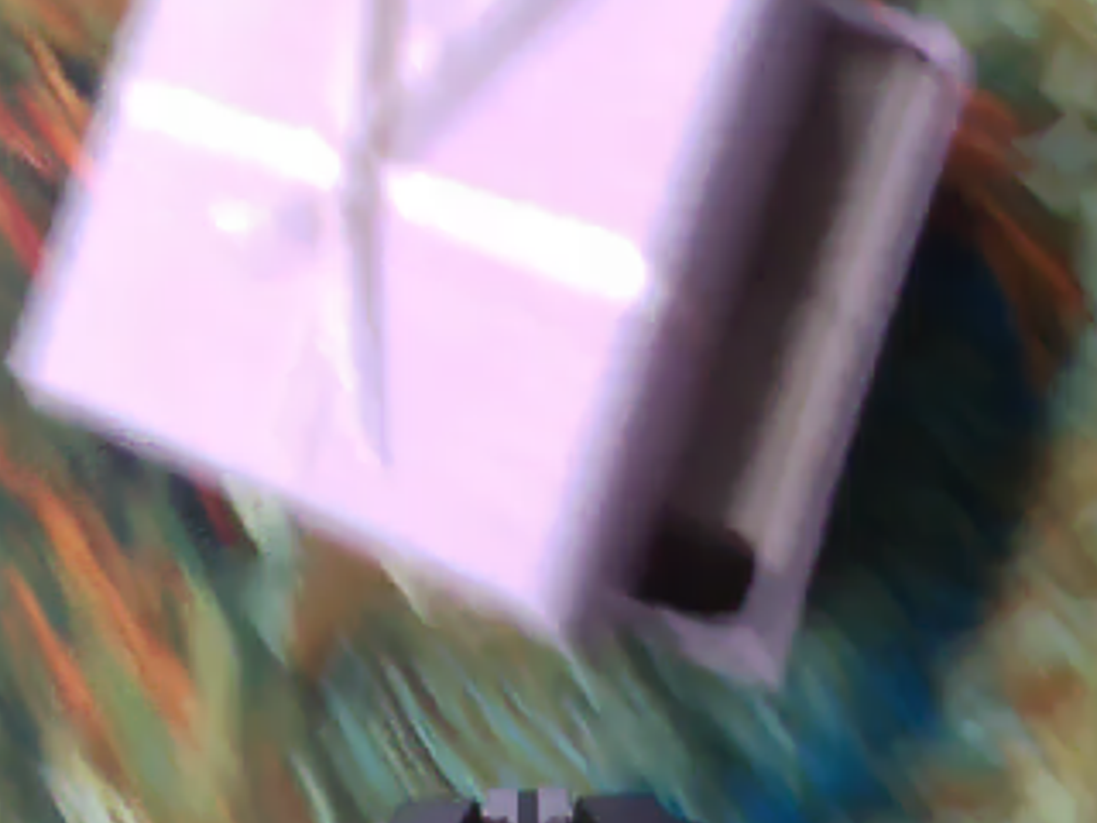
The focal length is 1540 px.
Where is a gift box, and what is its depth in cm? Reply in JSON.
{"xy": [395, 286], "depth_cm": 34.6}
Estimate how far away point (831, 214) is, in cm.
36.0
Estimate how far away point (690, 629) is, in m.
0.36
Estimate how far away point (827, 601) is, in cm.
42.0
